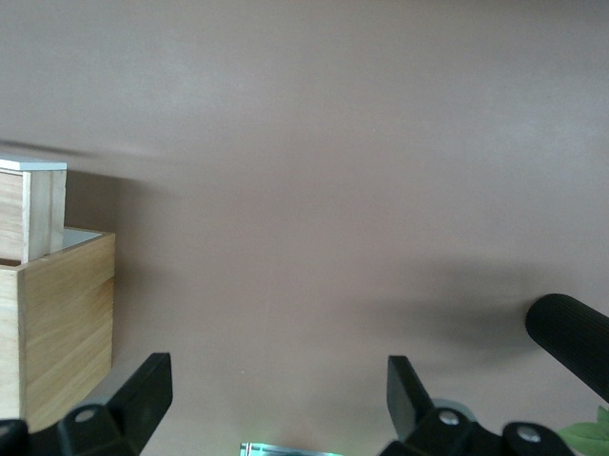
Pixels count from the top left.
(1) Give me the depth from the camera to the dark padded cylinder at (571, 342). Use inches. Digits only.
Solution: 20.1
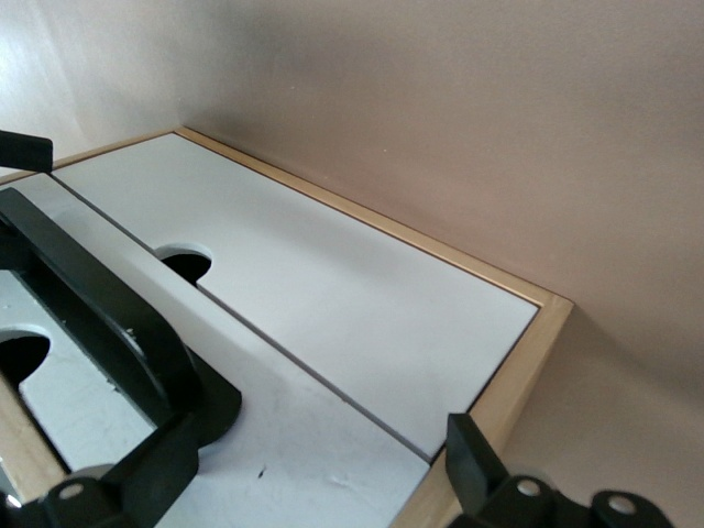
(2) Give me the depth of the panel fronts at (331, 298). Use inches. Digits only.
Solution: 7.8
